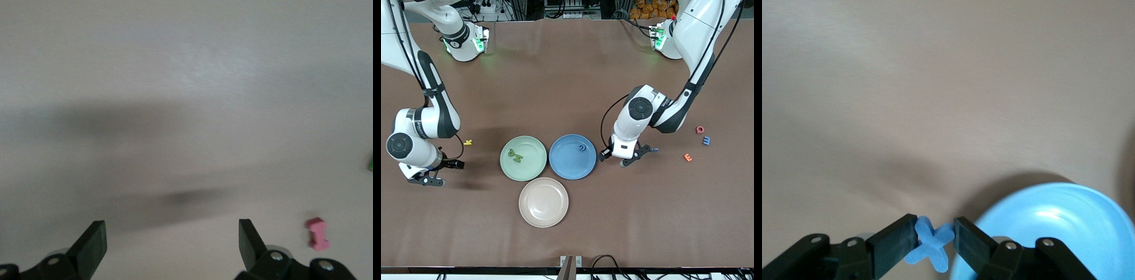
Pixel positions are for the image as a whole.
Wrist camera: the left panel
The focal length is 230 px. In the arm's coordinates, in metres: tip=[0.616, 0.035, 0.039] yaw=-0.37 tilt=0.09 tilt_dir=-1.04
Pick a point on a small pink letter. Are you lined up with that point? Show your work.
Small pink letter: pixel (317, 233)
Going straight down, the gripper lands at: (171, 196)
Offset right in the picture ≈ 0.146 m
Offset up in the picture ≈ -0.045 m
Picture right, in the arm's axes = (cos(yaw), sin(yaw)) = (cos(-0.37), sin(-0.37)) = (0.932, -0.362)
Picture up, in the arm's axes = (-sin(yaw), cos(yaw)) = (0.362, 0.932)
Move = offset right * picture right + offset up * picture up = 0.146 * (0.932, -0.362) + (-0.045) * (0.362, 0.932) = (0.120, -0.095) m
New position = tip + move = (0.616, 0.035) + (0.120, -0.095) = (0.736, -0.060) m
Length of the move = sqrt(0.120^2 + (-0.095)^2) = 0.153 m
Lined up (within 0.02 m)? 0.153 >= 0.02, so no
